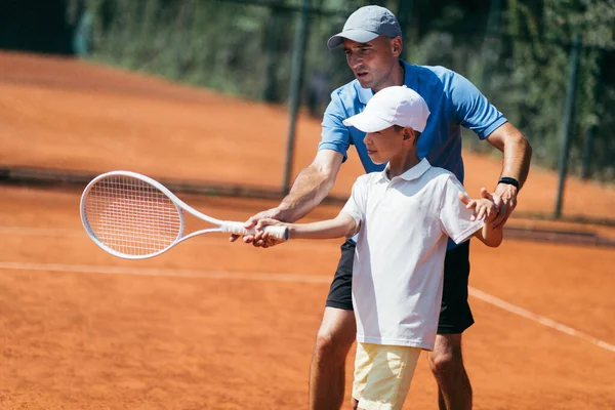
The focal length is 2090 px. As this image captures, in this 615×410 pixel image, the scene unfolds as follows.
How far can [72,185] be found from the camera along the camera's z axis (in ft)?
77.1

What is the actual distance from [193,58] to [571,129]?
4310 centimetres

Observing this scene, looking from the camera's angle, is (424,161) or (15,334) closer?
(424,161)

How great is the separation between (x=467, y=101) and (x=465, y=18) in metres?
40.5

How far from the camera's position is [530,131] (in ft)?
102

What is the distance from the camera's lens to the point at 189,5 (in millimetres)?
66562

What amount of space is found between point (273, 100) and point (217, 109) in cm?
413

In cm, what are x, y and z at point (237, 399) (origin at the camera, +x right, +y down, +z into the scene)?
(-34, 94, 1009)

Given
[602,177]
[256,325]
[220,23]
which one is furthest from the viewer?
[220,23]

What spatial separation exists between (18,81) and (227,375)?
4217 cm

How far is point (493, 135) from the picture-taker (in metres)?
8.17

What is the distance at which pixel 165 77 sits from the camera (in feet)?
242

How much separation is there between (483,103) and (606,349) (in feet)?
18.1

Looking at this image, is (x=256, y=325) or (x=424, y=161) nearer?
(x=424, y=161)

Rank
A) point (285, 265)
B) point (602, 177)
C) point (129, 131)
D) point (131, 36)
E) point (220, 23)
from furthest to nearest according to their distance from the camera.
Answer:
1. point (131, 36)
2. point (220, 23)
3. point (129, 131)
4. point (602, 177)
5. point (285, 265)

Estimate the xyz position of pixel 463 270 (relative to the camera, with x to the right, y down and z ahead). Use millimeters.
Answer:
(616, 257, 8227)

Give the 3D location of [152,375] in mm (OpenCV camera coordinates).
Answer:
(-791, 869, 10625)

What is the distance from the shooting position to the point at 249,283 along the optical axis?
51.5ft

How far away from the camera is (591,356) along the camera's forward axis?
13.0 meters

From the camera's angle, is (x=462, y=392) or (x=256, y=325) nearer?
(x=462, y=392)

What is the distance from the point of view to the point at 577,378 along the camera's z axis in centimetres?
1189

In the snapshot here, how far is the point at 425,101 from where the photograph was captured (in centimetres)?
813

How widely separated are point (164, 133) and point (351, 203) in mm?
30608
